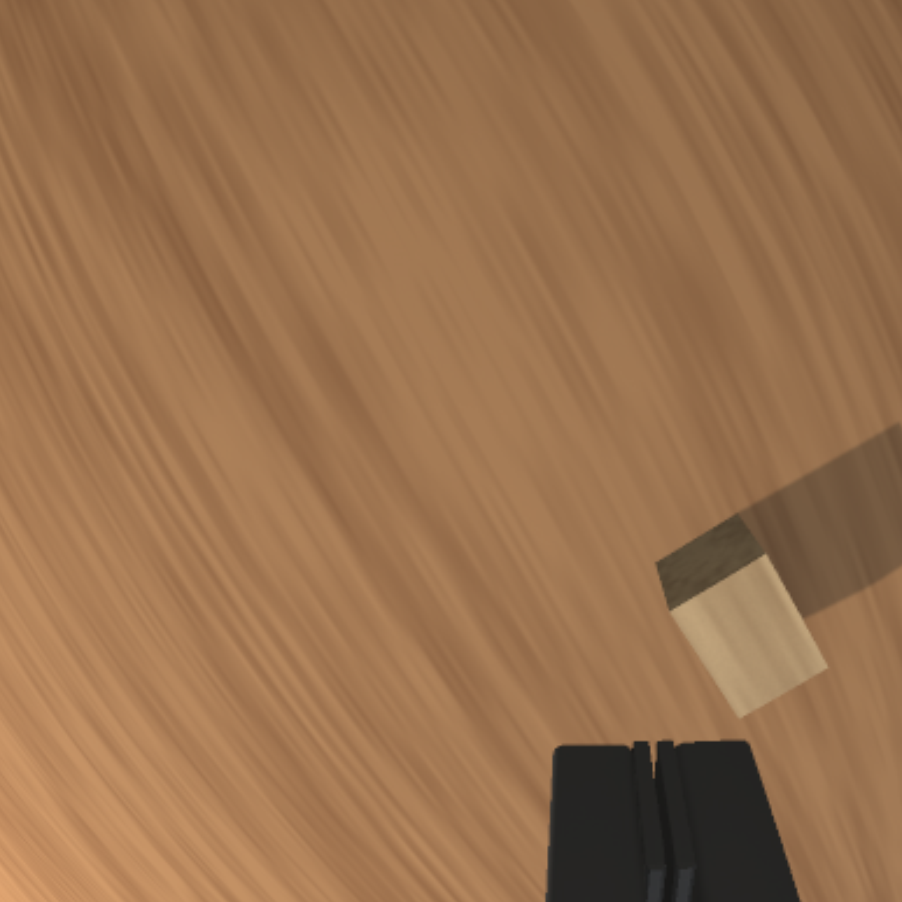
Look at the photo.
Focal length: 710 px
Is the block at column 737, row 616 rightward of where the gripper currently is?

yes

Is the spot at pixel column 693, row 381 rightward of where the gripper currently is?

yes

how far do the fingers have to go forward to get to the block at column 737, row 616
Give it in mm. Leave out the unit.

39

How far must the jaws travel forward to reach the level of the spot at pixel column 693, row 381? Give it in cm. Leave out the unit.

6.5

